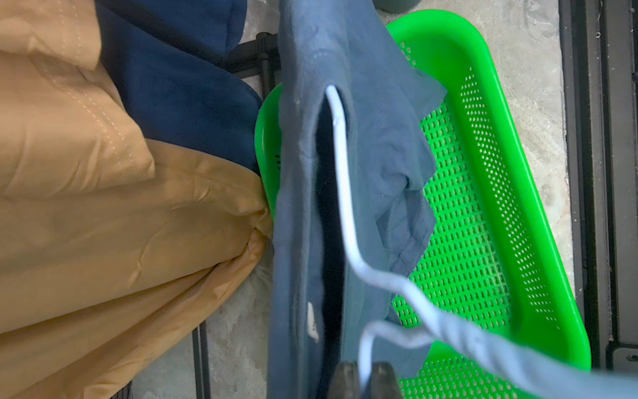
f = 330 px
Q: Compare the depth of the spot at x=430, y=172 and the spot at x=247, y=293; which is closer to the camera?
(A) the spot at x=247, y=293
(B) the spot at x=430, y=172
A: (B)
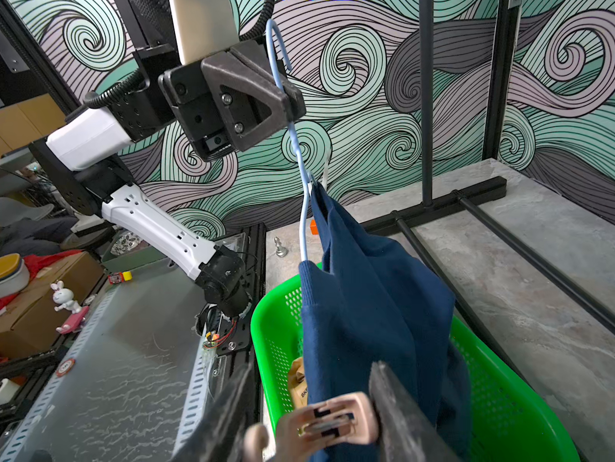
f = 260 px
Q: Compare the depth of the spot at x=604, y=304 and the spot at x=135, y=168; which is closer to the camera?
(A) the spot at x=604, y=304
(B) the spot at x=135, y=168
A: (A)
